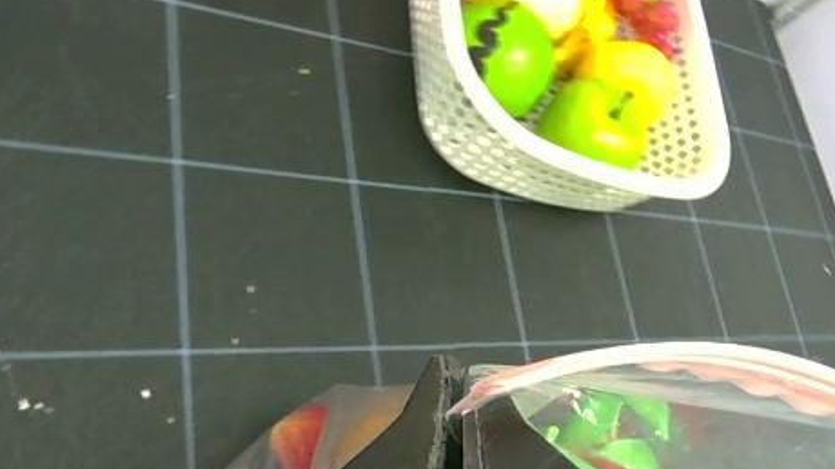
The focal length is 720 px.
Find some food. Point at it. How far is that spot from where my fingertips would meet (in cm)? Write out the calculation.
Where the fingertips would meet: at (461, 384), depth ~ 14.9 cm
Food: at (509, 46), depth ~ 44.4 cm
Forward = object depth - fingertip depth = 44.4 - 14.9 = 29.5 cm
Right of the fingertips ~ 2.3 cm
Down from the fingertips ~ -17.4 cm
Total distance = sqrt(forward**2 + right**2 + down**2) = sqrt(29.5**2 + 2.3**2 + (-17.4)**2) = 34.3 cm
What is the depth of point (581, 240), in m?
0.535
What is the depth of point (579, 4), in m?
0.523
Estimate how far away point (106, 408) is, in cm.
33.0
